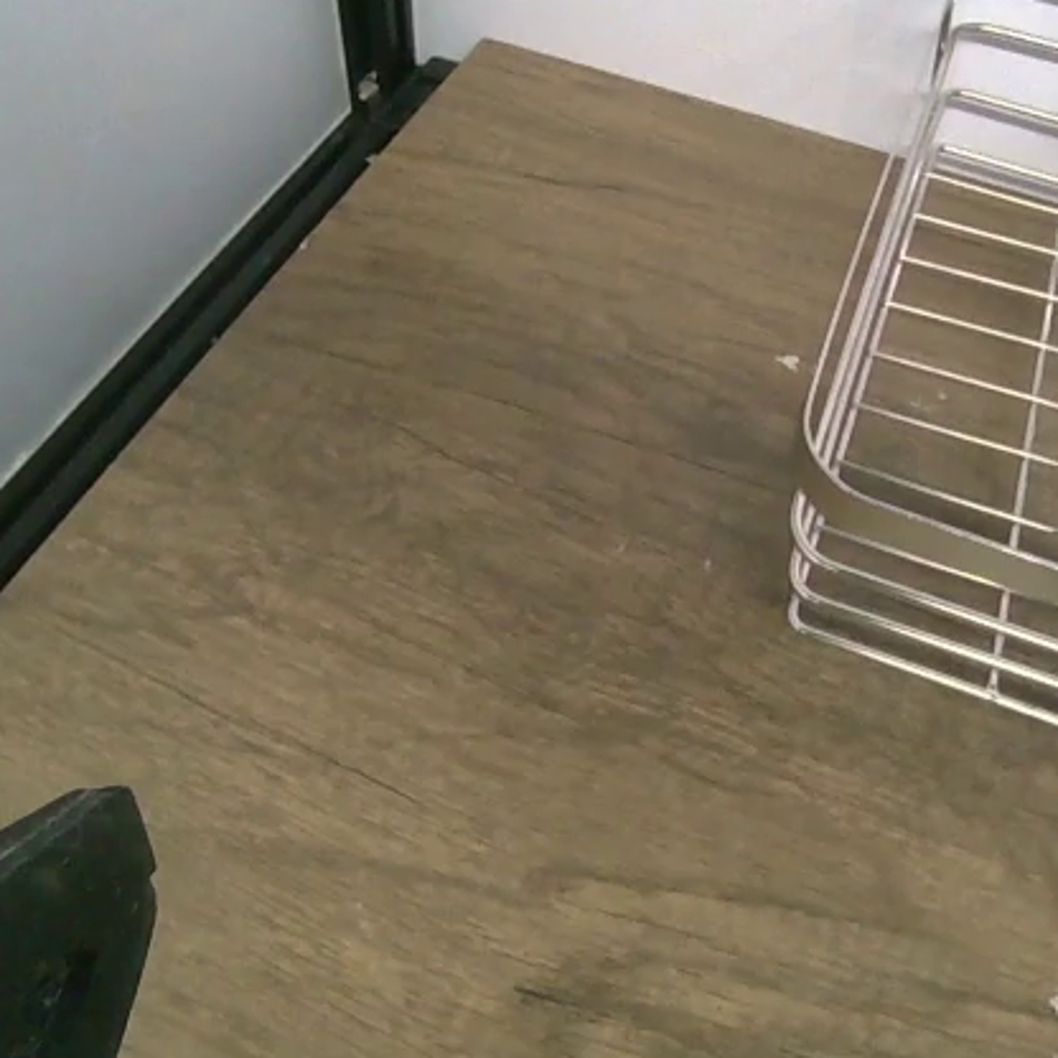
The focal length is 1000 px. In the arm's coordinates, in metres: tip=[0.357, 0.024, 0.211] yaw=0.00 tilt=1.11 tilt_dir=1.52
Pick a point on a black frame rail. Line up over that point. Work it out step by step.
Black frame rail: at (90, 459)
Where the gripper would land: below the picture
Error right in the picture: about -0.181 m
Error up in the picture: about 0.215 m
Picture right, in the arm's axes = (cos(yaw), sin(yaw)) = (cos(0.00), sin(0.00)) = (1.000, 0.000)
Picture up, in the arm's axes = (-sin(yaw), cos(yaw)) = (0.000, 1.000)
Move = error right * picture right + error up * picture up = -0.181 * (1.000, 0.000) + 0.215 * (0.000, 1.000) = (-0.181, 0.215) m
Target = tip + move = (0.357, 0.024) + (-0.181, 0.215) = (0.176, 0.239) m
Distance to move = sqrt((-0.181)^2 + 0.215^2) = 0.281 m
Lined up before moving (within 0.02 m)? 0.281 >= 0.02, so no
